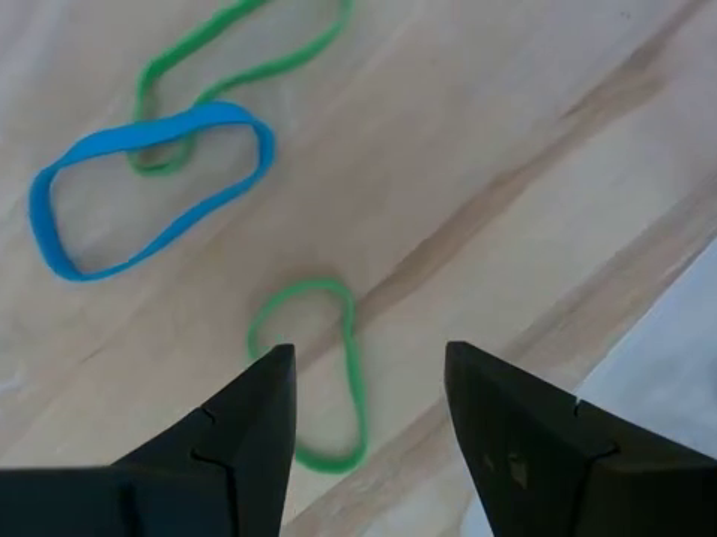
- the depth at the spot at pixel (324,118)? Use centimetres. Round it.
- About 13 centimetres
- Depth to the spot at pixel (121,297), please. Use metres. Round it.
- About 0.14 metres
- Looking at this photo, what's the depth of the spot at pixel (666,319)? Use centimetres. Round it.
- About 17 centimetres
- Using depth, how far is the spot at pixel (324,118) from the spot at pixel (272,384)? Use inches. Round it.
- About 3 inches
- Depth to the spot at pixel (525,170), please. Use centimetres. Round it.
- About 15 centimetres
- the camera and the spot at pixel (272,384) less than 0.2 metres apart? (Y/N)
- Y
